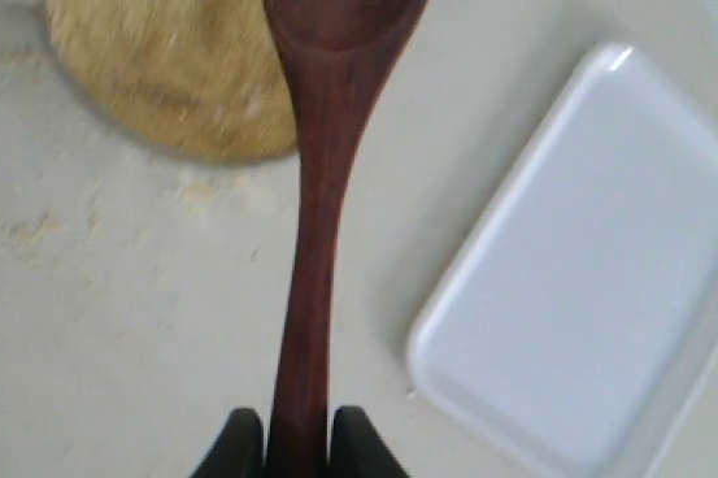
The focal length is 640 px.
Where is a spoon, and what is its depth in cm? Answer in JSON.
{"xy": [338, 46], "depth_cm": 12.1}
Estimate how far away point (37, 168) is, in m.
0.292
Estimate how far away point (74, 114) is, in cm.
29.5
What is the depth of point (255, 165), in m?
0.264
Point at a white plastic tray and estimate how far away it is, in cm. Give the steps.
Location: (566, 331)
Opposite edges: (501, 446), (708, 124)
Apparent size = √((708 - 501)² + (446 - 124)²) = 383 px
Physical size ≈ 24.9 cm
Distance from the camera = focal length × physical size / apparent size = 640 × 24.9 / 383 = 41.6 cm
